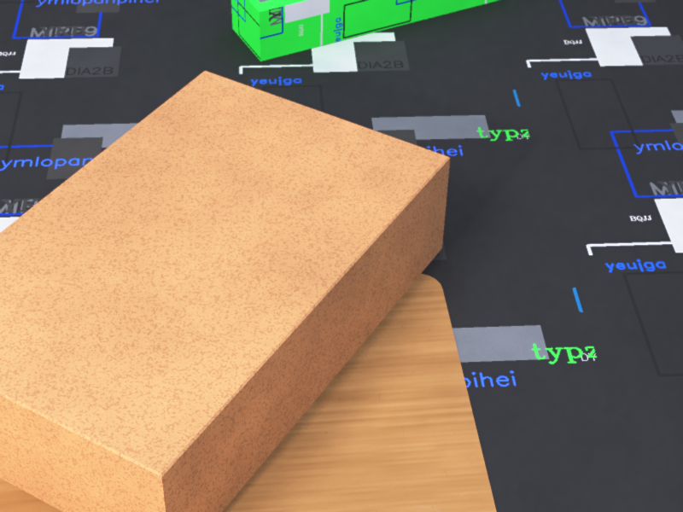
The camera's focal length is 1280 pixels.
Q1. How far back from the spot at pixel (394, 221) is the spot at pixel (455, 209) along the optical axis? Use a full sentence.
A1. The camera's distance to the spot at pixel (455, 209) is greater than its distance to the spot at pixel (394, 221) by 3.9 in.

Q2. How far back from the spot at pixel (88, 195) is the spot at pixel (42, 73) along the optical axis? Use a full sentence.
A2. The camera's distance to the spot at pixel (42, 73) is greater than its distance to the spot at pixel (88, 195) by 7.2 in.

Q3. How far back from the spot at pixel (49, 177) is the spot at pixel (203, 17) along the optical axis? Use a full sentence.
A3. The camera's distance to the spot at pixel (203, 17) is greater than its distance to the spot at pixel (49, 177) by 5.1 in.

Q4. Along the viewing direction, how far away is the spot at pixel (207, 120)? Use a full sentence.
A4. Along the camera's viewing axis, the spot at pixel (207, 120) is 24.9 in out.

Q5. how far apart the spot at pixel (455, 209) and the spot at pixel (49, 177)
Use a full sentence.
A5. Taking depth into account, the spot at pixel (455, 209) and the spot at pixel (49, 177) are 8.6 in apart.

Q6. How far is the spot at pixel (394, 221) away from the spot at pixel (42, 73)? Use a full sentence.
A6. The Euclidean distance from the spot at pixel (394, 221) to the spot at pixel (42, 73) measures 11.6 in.

